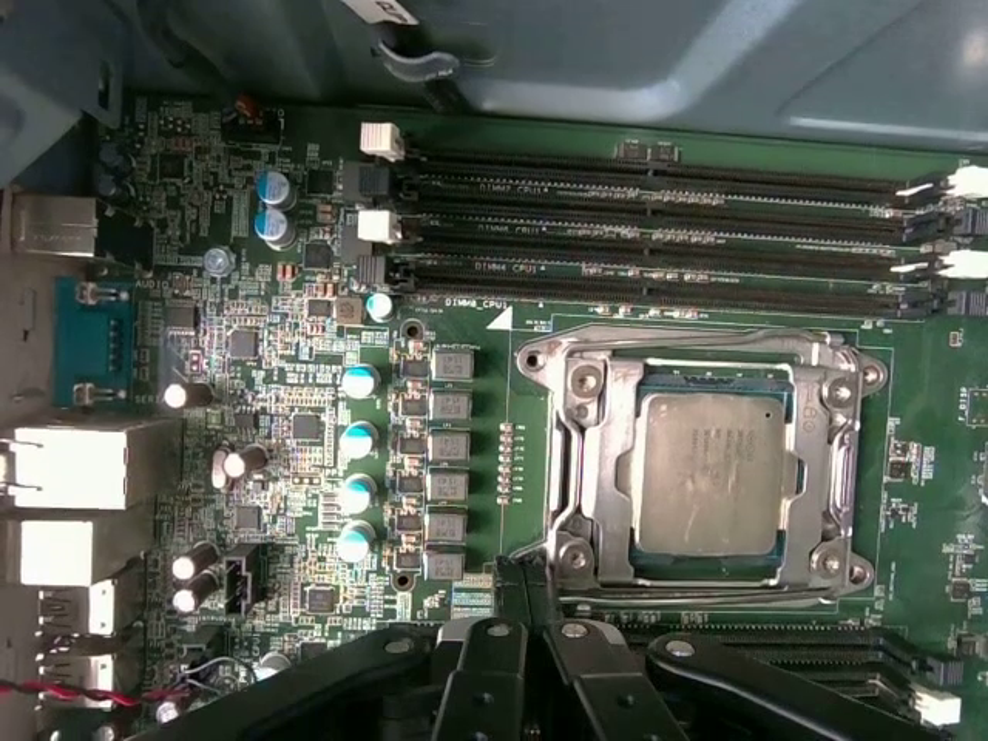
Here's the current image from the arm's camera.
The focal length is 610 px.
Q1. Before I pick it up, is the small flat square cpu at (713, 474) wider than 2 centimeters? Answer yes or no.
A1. yes

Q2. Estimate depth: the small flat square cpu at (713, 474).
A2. approx. 16.1 centimeters

